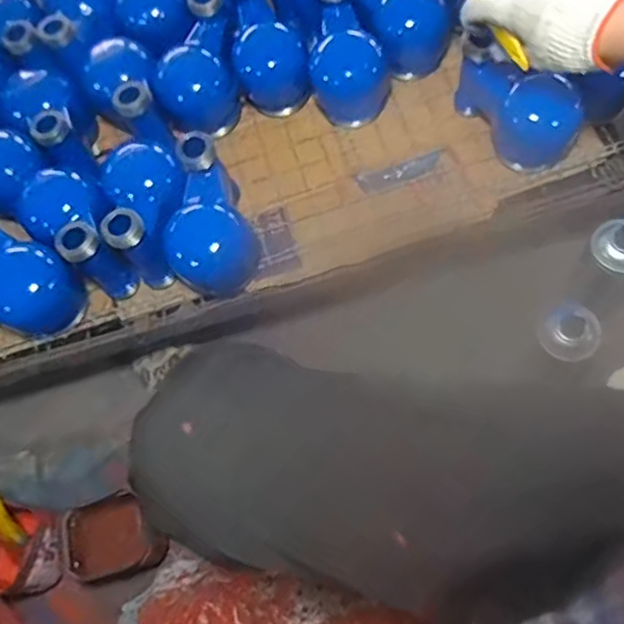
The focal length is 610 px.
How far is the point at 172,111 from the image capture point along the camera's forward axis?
0.74 m

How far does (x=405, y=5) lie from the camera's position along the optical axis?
71.6cm

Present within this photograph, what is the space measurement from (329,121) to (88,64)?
0.29 m

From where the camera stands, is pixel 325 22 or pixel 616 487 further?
pixel 325 22

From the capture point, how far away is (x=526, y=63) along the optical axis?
0.55m

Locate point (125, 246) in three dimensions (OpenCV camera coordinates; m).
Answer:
(-0.187, -0.066, 0.633)

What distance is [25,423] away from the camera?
79.1cm

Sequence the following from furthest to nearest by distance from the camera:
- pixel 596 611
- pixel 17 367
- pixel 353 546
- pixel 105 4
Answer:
pixel 105 4
pixel 17 367
pixel 596 611
pixel 353 546

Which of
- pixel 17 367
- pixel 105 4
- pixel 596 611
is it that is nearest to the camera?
pixel 596 611

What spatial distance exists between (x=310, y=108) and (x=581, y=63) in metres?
0.36

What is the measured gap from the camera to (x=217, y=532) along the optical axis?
30.2 centimetres

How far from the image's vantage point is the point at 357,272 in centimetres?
73.0

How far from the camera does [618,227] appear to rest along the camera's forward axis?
614mm

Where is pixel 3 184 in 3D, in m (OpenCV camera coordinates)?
(-0.341, -0.142, 0.711)

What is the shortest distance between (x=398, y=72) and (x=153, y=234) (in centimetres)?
35.6

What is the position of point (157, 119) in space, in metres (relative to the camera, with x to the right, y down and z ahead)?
(-0.172, -0.217, 0.704)

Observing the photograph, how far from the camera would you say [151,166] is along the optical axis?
692 mm

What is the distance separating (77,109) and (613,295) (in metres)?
0.69

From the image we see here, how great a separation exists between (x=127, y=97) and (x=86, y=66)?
10.2 centimetres

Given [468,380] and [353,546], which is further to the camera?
[468,380]

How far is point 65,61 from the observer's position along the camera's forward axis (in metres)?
0.76

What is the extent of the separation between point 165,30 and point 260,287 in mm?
356

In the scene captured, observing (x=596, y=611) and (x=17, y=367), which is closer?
(x=596, y=611)
